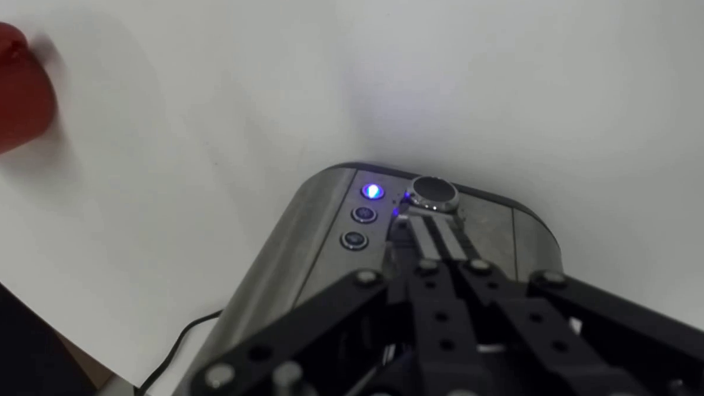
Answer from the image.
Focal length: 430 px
From where the picture was taken, point column 303, row 250 is about eighteen centimetres away.
The distance from the camera to the toaster @ column 332, row 263 comes out to eighteen centimetres.
The range from the camera to point column 346, row 90 is twenty-four centimetres.
